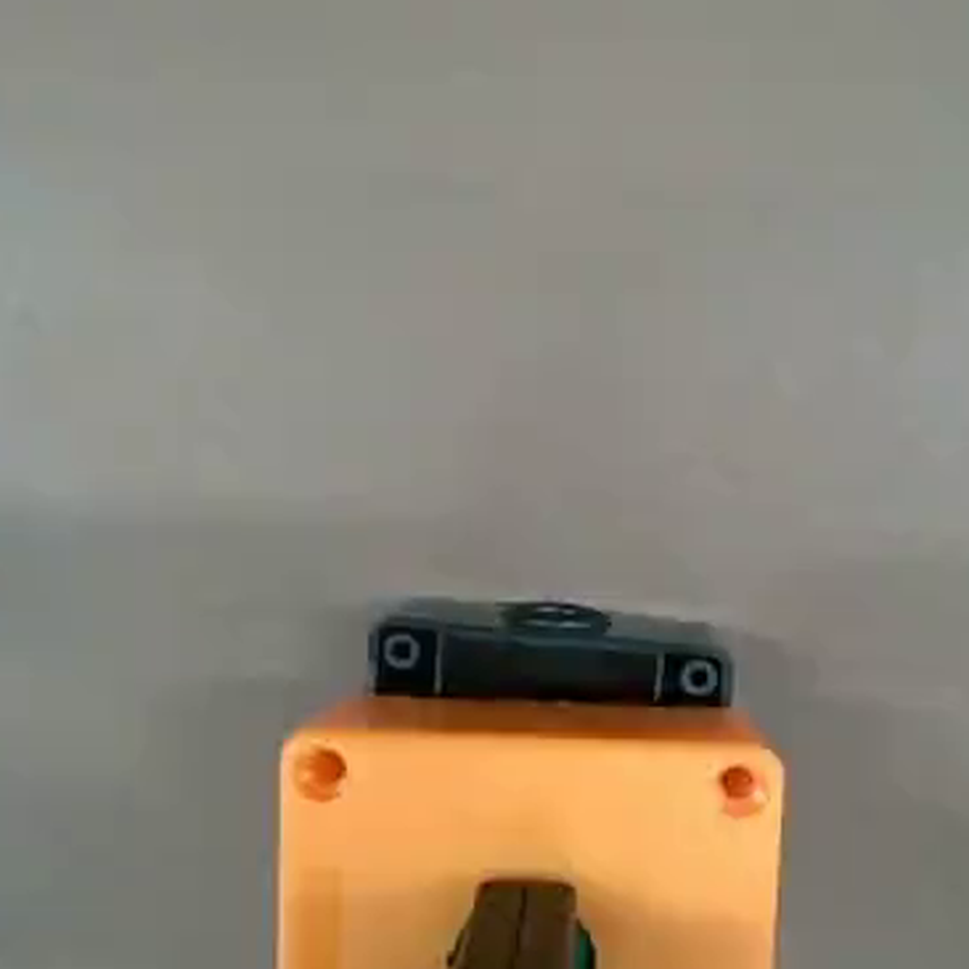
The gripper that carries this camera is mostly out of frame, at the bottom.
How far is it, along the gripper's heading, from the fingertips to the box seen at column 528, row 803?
About 0.008 meters
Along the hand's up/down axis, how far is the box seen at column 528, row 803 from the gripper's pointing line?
0.019 meters up
